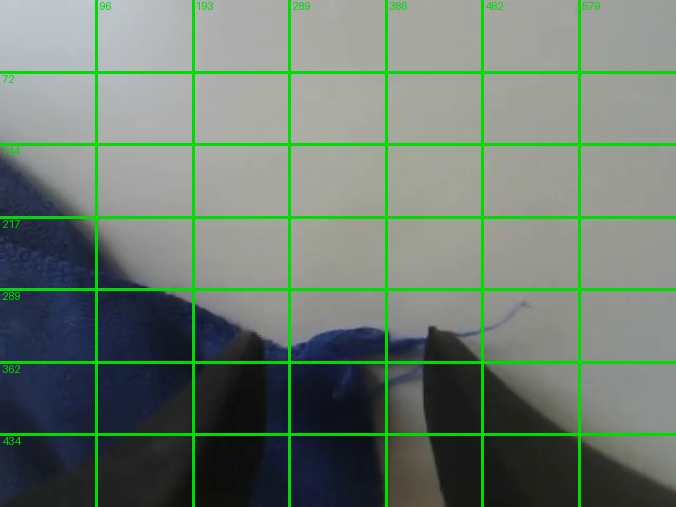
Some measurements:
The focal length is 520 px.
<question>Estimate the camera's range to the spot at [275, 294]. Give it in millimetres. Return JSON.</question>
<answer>{"result_mm": 141}</answer>
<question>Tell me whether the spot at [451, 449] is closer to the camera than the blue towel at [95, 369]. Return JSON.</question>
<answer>{"result": true}</answer>
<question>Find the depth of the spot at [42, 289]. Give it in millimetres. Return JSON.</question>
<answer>{"result_mm": 145}</answer>
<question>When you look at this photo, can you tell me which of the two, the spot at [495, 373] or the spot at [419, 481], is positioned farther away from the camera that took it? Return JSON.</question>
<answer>{"result": "spot at [419, 481]"}</answer>
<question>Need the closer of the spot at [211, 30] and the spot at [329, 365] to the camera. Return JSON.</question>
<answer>{"result": "spot at [329, 365]"}</answer>
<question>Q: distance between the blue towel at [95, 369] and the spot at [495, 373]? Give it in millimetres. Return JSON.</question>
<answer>{"result_mm": 104}</answer>
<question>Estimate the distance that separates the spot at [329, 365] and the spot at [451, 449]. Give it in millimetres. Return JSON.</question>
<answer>{"result_mm": 36}</answer>
